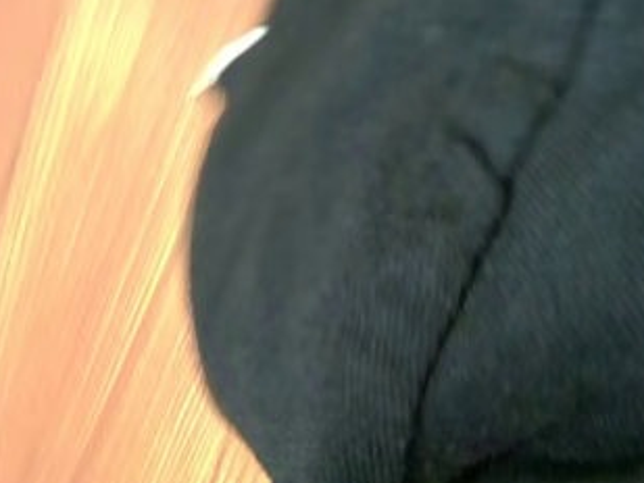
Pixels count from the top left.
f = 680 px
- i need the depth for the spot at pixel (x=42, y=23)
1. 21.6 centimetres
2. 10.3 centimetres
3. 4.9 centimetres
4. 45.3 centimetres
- 4.
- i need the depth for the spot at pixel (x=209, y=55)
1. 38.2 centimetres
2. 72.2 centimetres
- 1.
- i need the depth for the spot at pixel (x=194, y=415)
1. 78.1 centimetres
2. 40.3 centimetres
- 2.
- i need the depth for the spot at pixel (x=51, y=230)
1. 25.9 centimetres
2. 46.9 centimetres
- 2.
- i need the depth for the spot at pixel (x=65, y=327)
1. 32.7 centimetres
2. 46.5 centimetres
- 2.
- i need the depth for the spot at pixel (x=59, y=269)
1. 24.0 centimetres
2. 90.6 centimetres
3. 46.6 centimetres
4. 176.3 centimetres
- 3.
